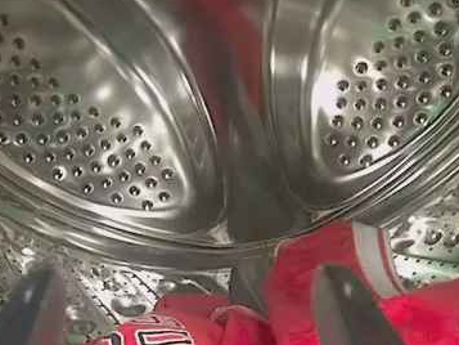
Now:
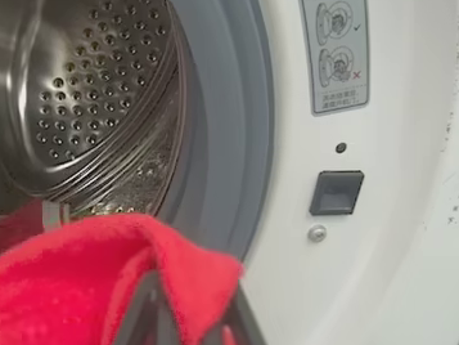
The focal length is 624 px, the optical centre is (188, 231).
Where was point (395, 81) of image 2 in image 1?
out of view
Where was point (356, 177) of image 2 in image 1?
out of view
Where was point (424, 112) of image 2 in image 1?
out of view
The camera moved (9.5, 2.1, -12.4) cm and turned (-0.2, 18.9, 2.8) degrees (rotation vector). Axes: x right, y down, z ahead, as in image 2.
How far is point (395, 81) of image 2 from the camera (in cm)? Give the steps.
In image 1: out of view, so can't triangulate
Depth by eye ≈ 25.7 cm
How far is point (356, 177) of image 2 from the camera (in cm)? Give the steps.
In image 1: out of view, so can't triangulate
Depth by eye ≈ 28.0 cm
